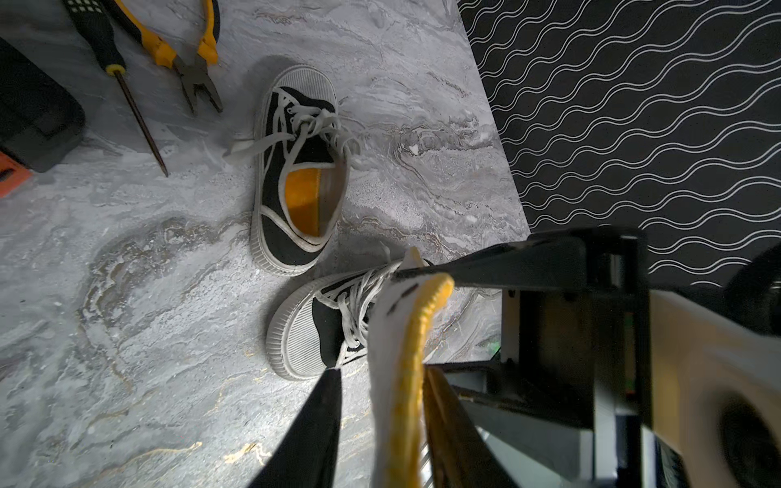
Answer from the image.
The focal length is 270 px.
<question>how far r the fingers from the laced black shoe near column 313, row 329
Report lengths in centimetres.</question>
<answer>Roughly 22.1cm</answer>
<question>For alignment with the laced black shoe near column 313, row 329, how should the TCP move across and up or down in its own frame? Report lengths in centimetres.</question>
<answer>7.7cm to the left, 13.5cm down</answer>
